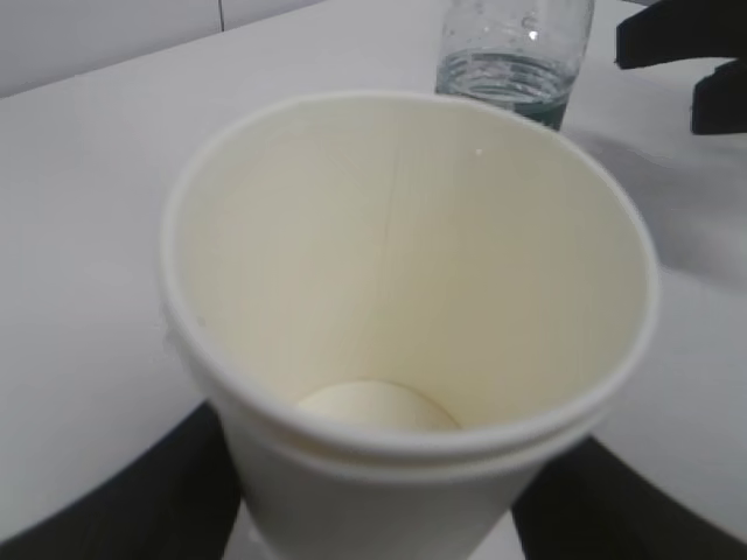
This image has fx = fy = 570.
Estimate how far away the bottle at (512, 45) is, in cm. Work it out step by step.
Physical size ≈ 5.9 cm
Edges: (443, 25), (580, 66)
Size in the image = sqrt((580 - 443)^2 + (66 - 25)^2) = 143 px
Depth = focal length * physical size / size in the image = 570 * 5.9 / 143 = 23.5 cm
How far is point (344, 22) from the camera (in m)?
0.557
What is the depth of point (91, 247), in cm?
27.0
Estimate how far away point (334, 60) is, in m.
0.480
